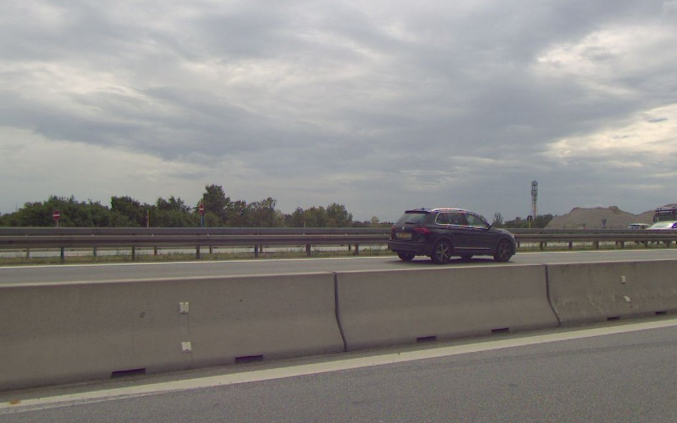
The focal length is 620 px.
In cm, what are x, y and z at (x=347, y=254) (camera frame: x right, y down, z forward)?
(24, 127, 1899)

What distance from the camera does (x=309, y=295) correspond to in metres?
6.76

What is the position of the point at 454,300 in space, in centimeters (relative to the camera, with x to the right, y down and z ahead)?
(145, 107, 792)

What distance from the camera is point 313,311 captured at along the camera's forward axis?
6781 mm

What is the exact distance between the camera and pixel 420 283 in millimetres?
7609

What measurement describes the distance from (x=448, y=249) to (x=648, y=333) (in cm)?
1137

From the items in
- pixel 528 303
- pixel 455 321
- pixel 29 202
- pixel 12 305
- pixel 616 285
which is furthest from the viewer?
pixel 29 202

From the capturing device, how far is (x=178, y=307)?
19.4ft

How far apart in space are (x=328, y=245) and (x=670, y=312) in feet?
33.2

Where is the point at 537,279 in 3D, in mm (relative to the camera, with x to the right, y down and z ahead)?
(2736, 905, 8759)

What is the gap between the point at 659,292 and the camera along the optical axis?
10316 mm

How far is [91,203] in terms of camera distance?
5583 centimetres

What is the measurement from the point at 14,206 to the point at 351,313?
63894mm

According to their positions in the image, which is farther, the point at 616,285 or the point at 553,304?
the point at 616,285

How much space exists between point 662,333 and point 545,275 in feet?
5.08

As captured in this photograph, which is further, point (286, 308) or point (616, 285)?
point (616, 285)

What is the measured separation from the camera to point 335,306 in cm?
692

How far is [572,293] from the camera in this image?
9.13m

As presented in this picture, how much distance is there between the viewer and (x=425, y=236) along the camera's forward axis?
18650 millimetres

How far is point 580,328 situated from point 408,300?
2438mm

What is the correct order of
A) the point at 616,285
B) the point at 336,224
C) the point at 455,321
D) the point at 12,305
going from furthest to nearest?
the point at 336,224
the point at 616,285
the point at 455,321
the point at 12,305

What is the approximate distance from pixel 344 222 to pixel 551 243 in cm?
1449

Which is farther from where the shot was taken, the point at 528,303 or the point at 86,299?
the point at 528,303
